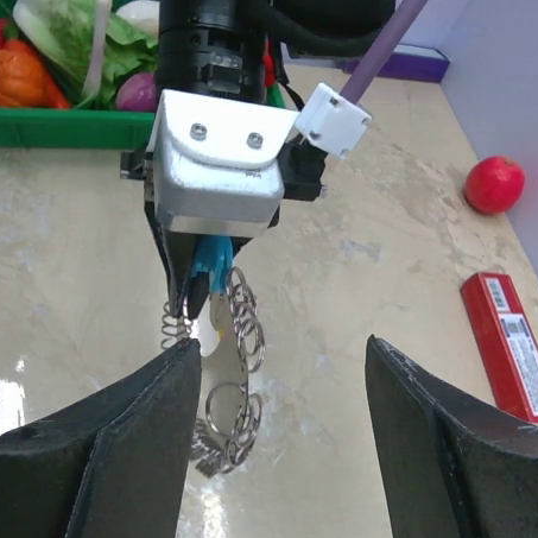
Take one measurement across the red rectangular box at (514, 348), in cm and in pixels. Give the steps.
Physical size ~ 6.2 cm
Edges: (483, 360), (534, 341)
Size in the image = sqrt((534 - 483)**2 + (360 - 341)**2) = 54 px
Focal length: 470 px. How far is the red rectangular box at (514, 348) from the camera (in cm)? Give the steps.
Depth = focal length * physical size / size in the image = 470 * 6.2 / 54 = 54.0 cm
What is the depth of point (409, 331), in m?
0.553
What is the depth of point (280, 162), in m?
0.166
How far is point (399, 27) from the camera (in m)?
0.152
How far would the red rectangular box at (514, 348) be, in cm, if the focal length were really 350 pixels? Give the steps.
Depth = focal length * physical size / size in the image = 350 * 6.2 / 54 = 40.2 cm
